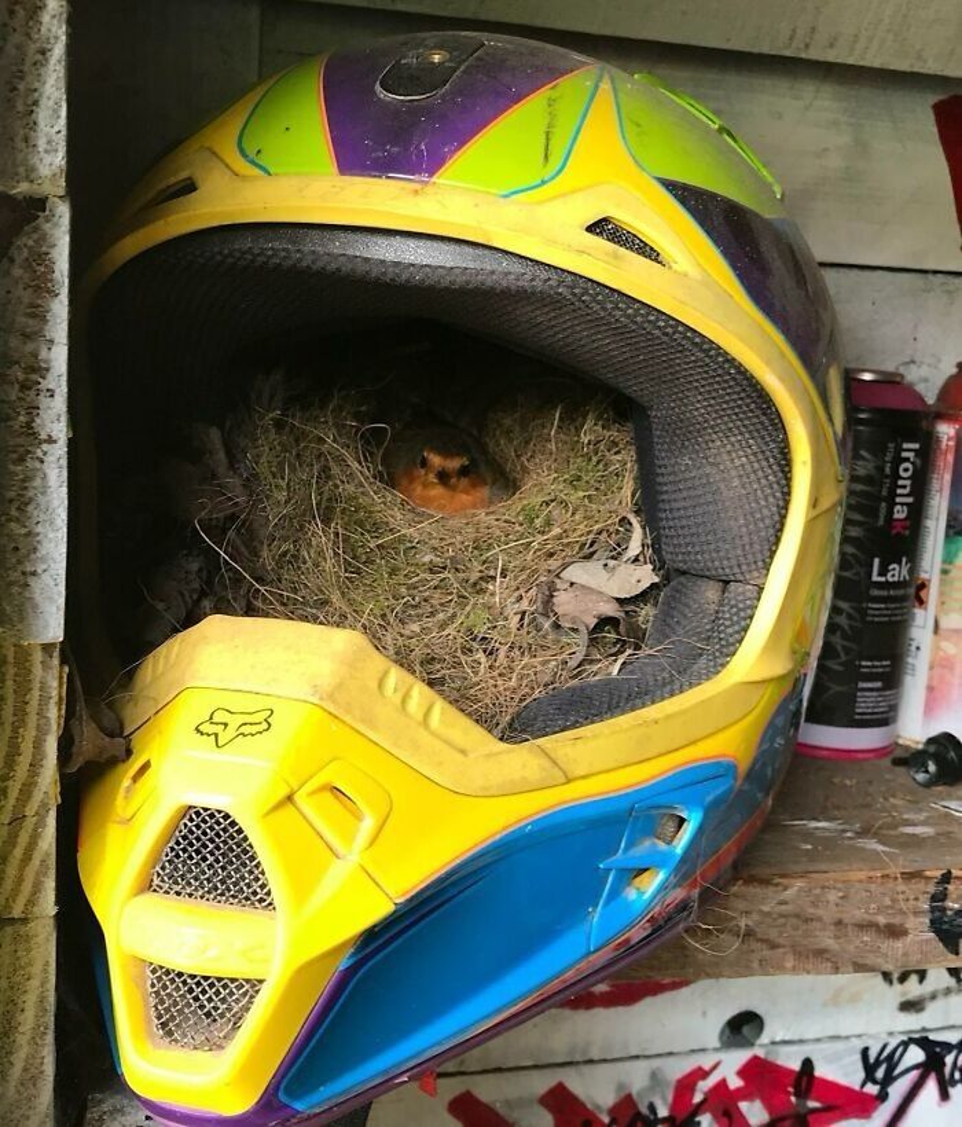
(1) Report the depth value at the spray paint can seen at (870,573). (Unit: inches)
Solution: 27.1in
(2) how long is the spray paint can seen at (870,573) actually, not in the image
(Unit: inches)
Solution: 6.6in
